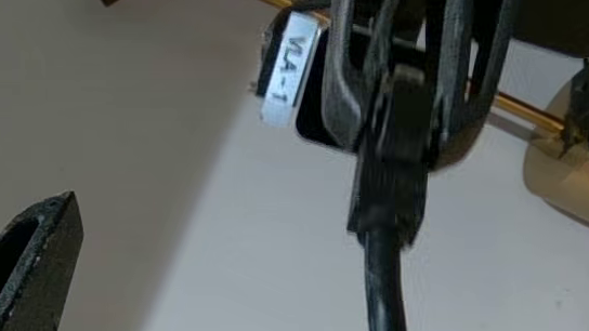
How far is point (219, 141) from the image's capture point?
57.1cm

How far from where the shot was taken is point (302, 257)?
53.1 centimetres

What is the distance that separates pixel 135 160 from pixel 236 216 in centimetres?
8.8

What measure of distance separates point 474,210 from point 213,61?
0.824 feet

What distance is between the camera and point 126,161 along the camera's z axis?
1.779 feet

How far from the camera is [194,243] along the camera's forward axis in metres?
0.516

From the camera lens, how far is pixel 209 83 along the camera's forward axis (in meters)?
0.599

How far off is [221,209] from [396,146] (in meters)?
0.427

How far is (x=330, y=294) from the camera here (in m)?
0.521

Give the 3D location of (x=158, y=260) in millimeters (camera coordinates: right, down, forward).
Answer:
(-98, 68, 502)

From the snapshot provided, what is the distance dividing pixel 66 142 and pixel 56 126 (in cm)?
1.7

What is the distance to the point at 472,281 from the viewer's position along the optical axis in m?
0.556

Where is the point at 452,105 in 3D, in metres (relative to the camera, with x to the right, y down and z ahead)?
(0.027, -0.010, 0.125)

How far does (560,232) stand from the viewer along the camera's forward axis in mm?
603

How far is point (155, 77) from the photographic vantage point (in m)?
0.591

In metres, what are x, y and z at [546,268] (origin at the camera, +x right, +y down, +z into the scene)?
(0.205, 0.085, 0.579)

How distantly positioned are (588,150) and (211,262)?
1.038 feet

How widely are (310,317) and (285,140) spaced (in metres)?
0.154
